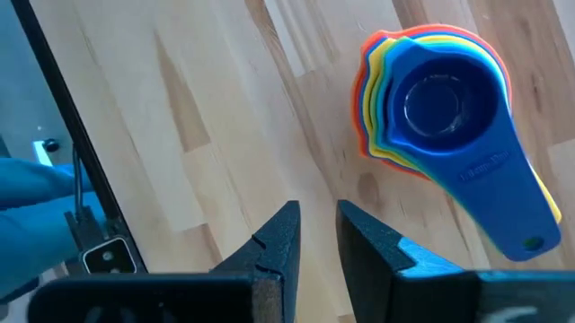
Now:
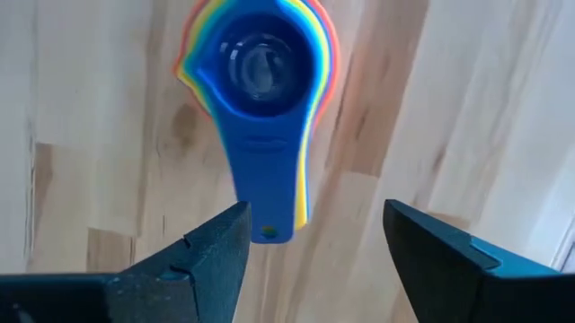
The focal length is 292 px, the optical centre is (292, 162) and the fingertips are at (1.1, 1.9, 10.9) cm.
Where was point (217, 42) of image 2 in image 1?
[394, 107]
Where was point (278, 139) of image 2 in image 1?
[497, 153]
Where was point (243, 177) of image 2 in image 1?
[480, 205]
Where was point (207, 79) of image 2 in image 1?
[402, 142]
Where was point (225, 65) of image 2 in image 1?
[405, 123]
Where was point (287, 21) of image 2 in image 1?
[446, 57]
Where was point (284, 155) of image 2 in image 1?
[511, 165]
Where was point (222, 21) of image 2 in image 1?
[391, 88]
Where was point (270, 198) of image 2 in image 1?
[518, 210]
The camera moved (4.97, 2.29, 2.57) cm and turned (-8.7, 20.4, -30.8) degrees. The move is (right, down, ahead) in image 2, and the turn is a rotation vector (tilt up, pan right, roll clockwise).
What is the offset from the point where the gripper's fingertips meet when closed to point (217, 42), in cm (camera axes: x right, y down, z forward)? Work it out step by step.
In image 1: (394, 107)
Lens distortion: small
Corrected for the turn = (394, 107) rotated by (8.7, -20.4, 30.8) degrees = (316, 98)
Shift in x = 316 - 217 = 99 px
Pixels from centre = 316 - 292 = 24 px
Depth = (focal length * move right - pixels from centre * move ahead) / shift = (292 * 4.97 - 24 * 2.57) / 99 = (1451.24 - 61.68) / 99 = 1389.56 / 99 = 14.0 cm
Right of the camera = (x - centre x) * depth / focal length = (217 - 292) * 14.0 / 292 = -3.6 cm
Down from the camera = (y - centre y) * depth / focal length = (42 - 162) * 14.0 / 292 = -5.8 cm
Offset = (right, down, depth) - fingertips = (-3.6, -5.8, 14.0) - (1.1, 1.9, 10.9) = (-4.7, -7.7, 3.1) cm
Between the fingers? no
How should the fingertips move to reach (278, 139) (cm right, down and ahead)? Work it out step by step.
In image 1: (497, 153)
Lens distortion: small
Corrected for the turn = (497, 153) rotated by (8.7, -20.4, 30.8) degrees = (362, 180)
Shift in x = 362 - 278 = 84 px
Pixels from centre = 362 - 292 = 70 px
Depth = (focal length * move right - pixels from centre * move ahead) / shift = (292 * 4.97 - 70 * 2.57) / 84 = (1451.24 - 179.9) / 84 = 1271.34 / 84 = 15.1 cm
Right of the camera = (x - centre x) * depth / focal length = (278 - 292) * 15.1 / 292 = -0.7 cm
Down from the camera = (y - centre y) * depth / focal length = (139 - 162) * 15.1 / 292 = -1.2 cm
Offset = (right, down, depth) - fingertips = (-0.7, -1.2, 15.1) - (1.1, 1.9, 10.9) = (-1.8, -3.1, 4.2) cm
Between the fingers? no
